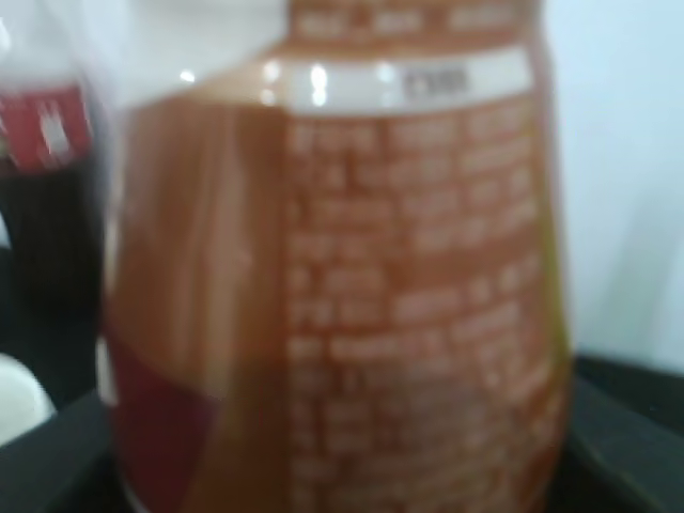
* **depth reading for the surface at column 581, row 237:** 30.6 centimeters
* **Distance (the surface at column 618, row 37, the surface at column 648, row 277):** 14.7 centimeters
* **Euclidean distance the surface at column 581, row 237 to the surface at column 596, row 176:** 4.2 centimeters
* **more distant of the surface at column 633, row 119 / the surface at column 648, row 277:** The surface at column 648, row 277
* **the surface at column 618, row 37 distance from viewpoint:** 24.1 centimeters
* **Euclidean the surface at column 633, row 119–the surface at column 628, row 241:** 7.9 centimeters
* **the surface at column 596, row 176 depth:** 27.9 centimeters
